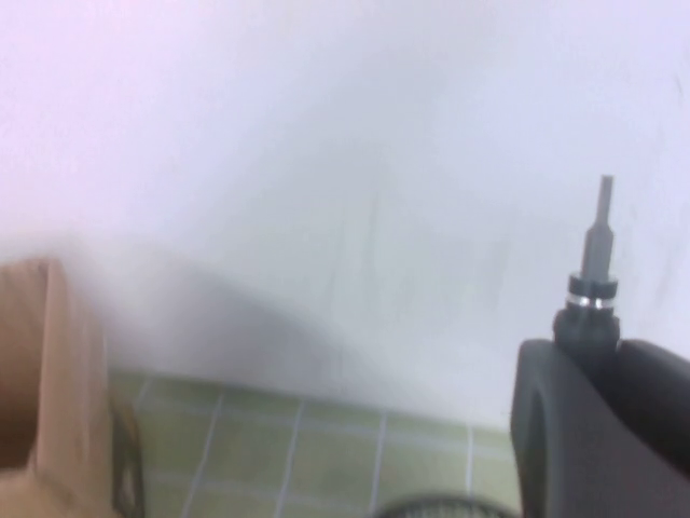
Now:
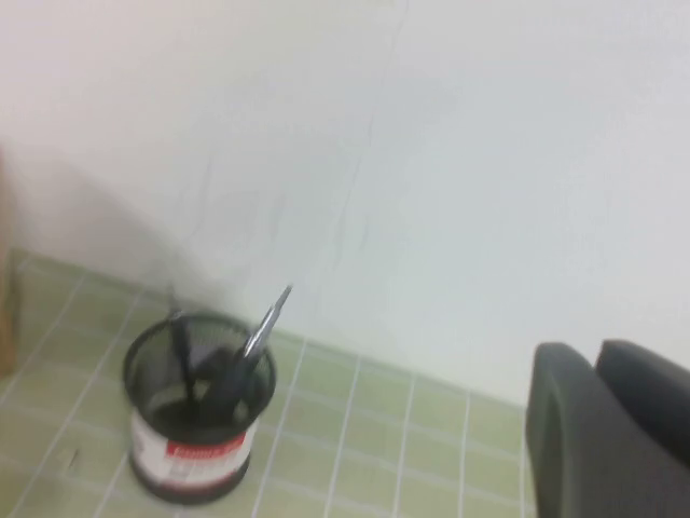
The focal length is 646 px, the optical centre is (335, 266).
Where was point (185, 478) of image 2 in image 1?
out of view
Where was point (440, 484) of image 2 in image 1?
out of view
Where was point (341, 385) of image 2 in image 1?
out of view
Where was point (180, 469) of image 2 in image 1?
out of view
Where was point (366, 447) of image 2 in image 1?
out of view
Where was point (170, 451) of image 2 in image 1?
out of view
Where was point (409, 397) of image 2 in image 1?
out of view
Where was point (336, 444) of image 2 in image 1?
out of view
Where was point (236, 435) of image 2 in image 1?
out of view
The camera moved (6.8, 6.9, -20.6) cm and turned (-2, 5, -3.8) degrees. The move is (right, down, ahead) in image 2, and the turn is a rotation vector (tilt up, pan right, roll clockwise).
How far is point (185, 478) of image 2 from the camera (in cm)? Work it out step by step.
Same point in image 1: out of view, so can't triangulate
Estimated depth ≈ 43.0 cm
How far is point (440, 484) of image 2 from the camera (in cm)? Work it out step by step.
Same point in image 1: out of view, so can't triangulate
Estimated depth ≈ 51.5 cm
